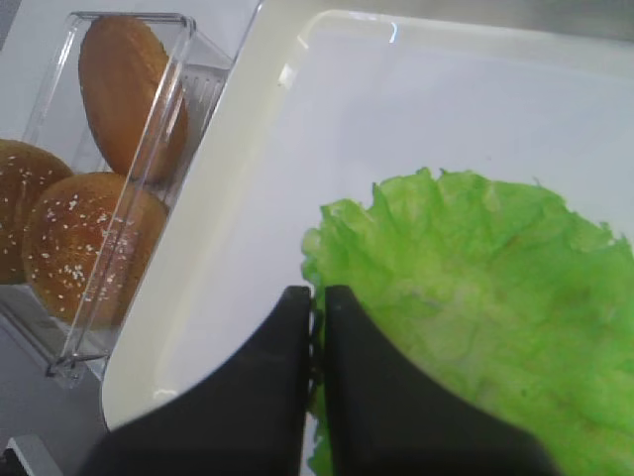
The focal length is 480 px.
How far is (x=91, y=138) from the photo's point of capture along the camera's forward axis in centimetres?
37.4

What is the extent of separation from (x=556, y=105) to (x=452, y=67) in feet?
0.155

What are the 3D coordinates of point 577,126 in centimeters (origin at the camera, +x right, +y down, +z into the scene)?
(9.1, -3.4, 17.3)

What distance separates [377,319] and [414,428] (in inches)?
3.02

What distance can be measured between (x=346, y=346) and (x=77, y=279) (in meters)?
0.226

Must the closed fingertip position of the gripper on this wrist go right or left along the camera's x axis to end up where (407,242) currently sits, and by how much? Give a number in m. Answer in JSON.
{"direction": "right", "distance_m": 0.026}

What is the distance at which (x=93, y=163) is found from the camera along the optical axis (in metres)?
0.363

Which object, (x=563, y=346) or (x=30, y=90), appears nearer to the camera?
(x=563, y=346)

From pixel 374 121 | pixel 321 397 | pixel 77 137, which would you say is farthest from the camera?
pixel 77 137

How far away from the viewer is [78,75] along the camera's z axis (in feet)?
0.995

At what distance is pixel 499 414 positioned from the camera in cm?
14.1

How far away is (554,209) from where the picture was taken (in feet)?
0.487

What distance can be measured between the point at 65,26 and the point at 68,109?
0.056m

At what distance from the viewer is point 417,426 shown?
0.058m

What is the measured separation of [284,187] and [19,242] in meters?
0.179

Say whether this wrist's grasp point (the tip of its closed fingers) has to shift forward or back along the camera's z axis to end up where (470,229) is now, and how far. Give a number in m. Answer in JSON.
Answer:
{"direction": "forward", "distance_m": 0.024}

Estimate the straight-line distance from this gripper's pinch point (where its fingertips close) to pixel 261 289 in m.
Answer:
0.122

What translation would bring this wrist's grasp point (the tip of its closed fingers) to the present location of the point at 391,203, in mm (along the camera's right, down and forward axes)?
(21, -31, 12)

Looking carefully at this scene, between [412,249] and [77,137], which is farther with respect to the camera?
[77,137]

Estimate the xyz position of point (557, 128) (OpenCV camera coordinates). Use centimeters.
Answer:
(8.6, -3.4, 17.7)

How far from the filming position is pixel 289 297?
0.109 meters

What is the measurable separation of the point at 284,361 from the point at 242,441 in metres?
0.027

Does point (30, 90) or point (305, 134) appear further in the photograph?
point (30, 90)

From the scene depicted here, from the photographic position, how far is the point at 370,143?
0.728 feet

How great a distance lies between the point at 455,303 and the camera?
145 millimetres

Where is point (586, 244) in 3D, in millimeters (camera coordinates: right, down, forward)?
(79, 6, 144)

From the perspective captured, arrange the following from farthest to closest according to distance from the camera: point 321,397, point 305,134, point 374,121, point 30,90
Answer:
point 30,90, point 305,134, point 374,121, point 321,397
